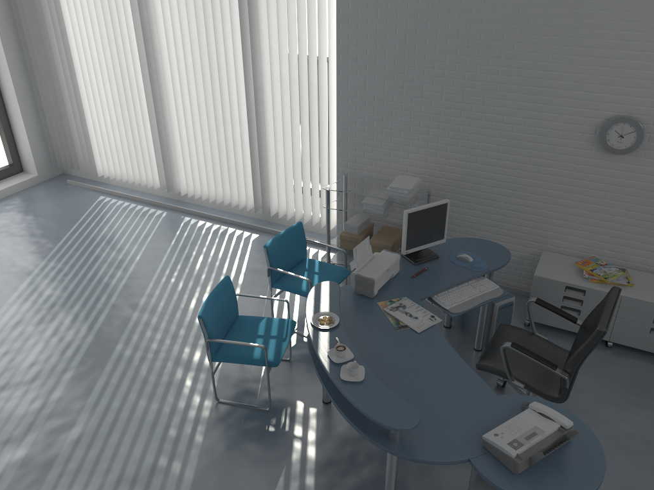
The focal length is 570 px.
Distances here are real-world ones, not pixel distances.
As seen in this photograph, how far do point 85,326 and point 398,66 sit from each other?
10.8ft

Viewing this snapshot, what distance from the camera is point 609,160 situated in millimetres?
4189

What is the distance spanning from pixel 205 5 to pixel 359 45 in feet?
5.31

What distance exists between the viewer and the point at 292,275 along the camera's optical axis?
14.0 feet

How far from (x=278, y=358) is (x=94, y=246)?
10.00 ft

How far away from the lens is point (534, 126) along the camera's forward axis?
4330 mm

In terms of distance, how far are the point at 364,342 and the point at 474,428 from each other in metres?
0.79

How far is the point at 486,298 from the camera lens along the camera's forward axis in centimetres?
369

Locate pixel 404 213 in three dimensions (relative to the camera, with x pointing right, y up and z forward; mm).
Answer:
(513, 208, 3762)

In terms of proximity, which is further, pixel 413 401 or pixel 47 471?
pixel 47 471

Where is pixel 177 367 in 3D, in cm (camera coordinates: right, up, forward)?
(-110, -90, 418)

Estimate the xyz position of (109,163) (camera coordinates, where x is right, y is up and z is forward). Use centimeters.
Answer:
(-262, 98, 686)

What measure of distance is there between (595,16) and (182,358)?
3.77 meters

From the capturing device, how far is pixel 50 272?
5.37m

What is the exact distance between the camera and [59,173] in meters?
7.52

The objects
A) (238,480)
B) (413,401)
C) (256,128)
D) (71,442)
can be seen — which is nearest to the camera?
(413,401)

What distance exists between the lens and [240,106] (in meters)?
5.59

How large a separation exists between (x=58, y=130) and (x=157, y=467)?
5.12 m

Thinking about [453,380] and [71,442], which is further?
[71,442]

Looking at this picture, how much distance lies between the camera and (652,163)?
13.3 ft

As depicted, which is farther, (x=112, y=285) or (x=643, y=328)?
(x=112, y=285)

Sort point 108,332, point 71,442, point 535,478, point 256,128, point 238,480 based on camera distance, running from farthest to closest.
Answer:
point 256,128
point 108,332
point 71,442
point 238,480
point 535,478

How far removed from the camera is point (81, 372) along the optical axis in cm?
415
